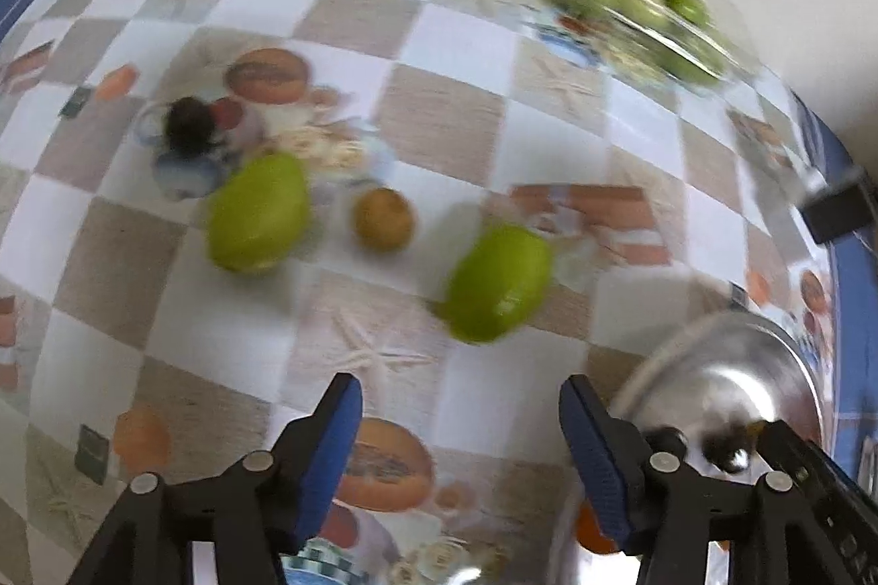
What does the small brown fruit @ (383, 219) measure across? Reply in plain English.
A grasp on the small brown fruit @ (383, 219) requires a jaw opening of about 1.0 inches.

